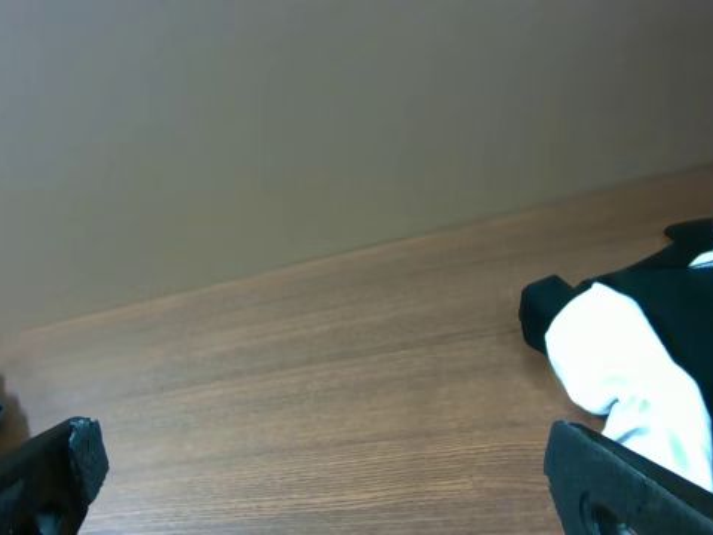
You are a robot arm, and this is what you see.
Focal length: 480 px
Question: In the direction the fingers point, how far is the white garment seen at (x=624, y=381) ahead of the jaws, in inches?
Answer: Approx. 6.3 in

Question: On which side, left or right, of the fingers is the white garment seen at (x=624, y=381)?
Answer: Right

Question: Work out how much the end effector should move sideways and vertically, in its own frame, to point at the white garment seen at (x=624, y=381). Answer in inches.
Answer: Right by 6.9 in, down by 4.3 in

